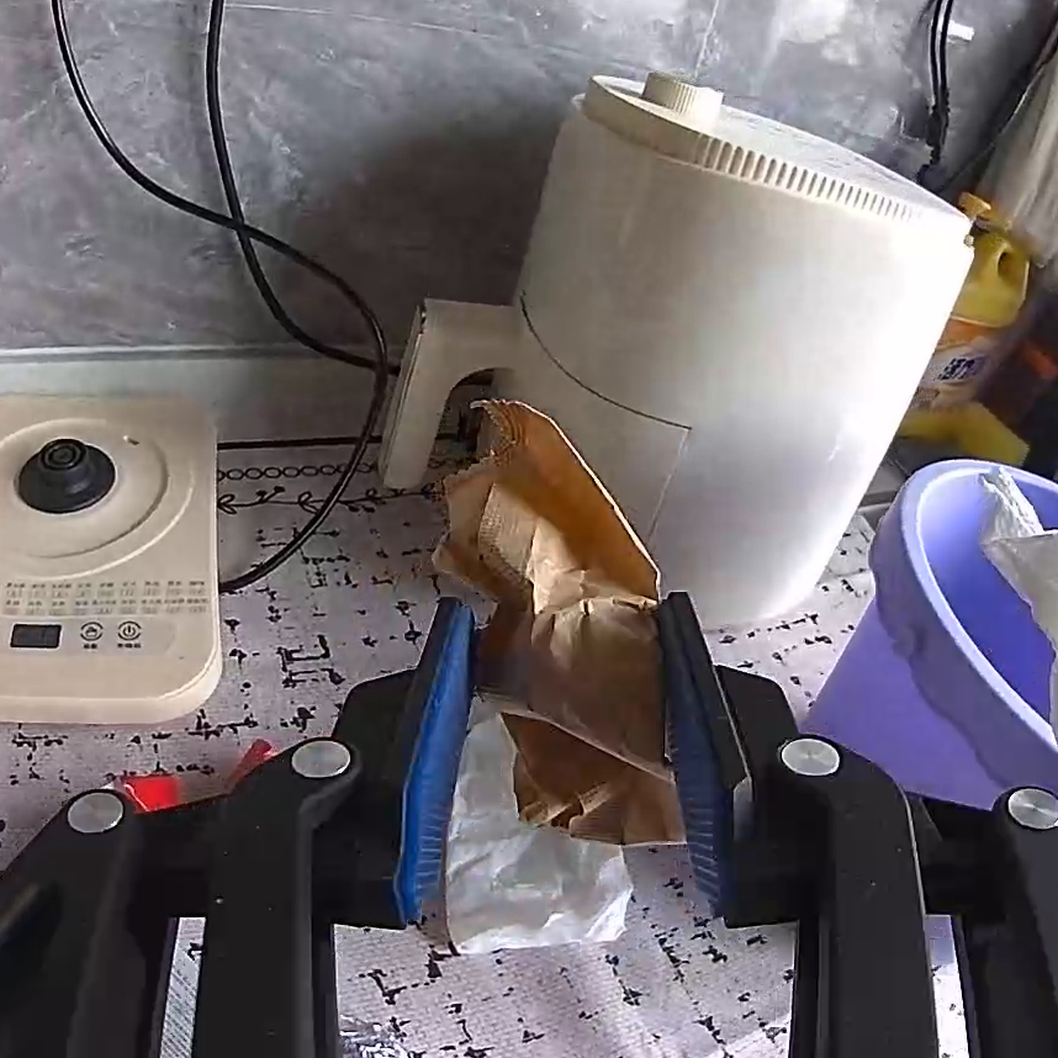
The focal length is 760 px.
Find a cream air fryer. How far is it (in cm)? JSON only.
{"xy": [728, 313], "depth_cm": 30.0}
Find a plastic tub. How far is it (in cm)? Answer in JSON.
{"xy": [940, 681], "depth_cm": 19.8}
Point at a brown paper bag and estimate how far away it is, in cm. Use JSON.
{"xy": [535, 535], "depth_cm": 13.2}
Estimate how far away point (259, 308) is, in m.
0.444
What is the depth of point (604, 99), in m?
0.326
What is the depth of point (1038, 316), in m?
0.718
